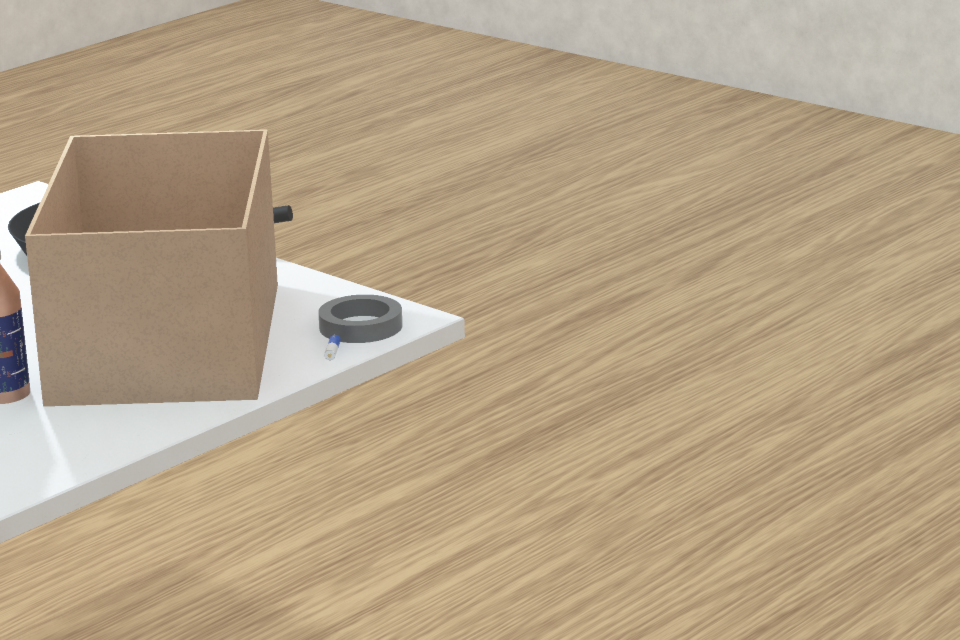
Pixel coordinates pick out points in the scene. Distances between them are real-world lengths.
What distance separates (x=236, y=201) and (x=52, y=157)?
3.251 m

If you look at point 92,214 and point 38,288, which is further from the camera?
point 92,214

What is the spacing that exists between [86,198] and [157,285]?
1.310ft

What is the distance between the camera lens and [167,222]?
3.361 metres

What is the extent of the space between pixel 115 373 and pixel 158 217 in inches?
14.98

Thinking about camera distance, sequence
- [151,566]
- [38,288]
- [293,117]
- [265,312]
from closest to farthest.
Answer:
[38,288]
[265,312]
[151,566]
[293,117]

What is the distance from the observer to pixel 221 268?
2985mm

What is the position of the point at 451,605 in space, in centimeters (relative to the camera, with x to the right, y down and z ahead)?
(-4.8, 47.7, 421.7)

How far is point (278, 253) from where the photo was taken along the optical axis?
5793mm

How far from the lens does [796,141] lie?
6.430 meters

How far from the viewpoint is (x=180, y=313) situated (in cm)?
300.6

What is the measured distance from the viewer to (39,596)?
429.1 cm

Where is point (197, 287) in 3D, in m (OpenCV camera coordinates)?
(-0.335, -0.039, 2.994)

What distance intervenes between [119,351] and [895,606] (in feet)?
5.439

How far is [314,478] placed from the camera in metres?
4.686

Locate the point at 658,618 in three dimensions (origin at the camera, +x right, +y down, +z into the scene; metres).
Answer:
(0.294, 0.492, 4.154)

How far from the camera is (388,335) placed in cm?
321.6

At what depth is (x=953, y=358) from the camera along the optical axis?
5.112 m

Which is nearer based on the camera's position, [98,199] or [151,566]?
[98,199]

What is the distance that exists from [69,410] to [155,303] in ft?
0.564

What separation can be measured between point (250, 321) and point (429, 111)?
379.4 cm

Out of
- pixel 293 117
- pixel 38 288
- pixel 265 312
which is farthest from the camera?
pixel 293 117

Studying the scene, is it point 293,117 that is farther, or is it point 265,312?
point 293,117
